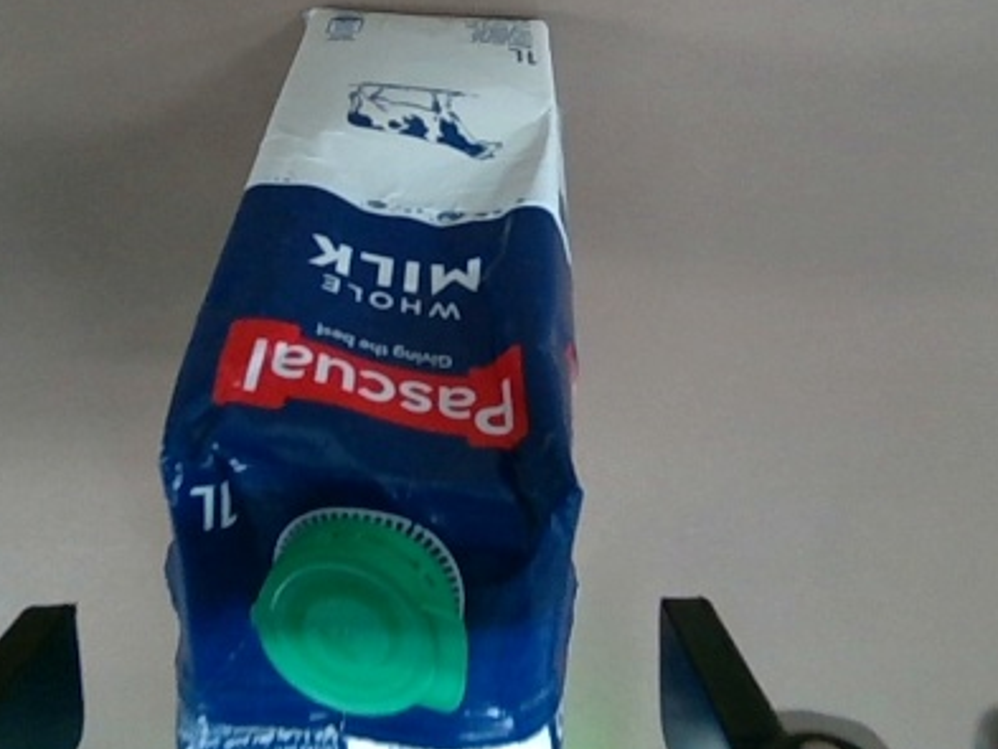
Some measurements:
Work out how much the end effector should move sideways and vertically to point at the green cap at (359, 610). Reply in plain English.
Approximately 0.1 cm to the left and 0.8 cm up.
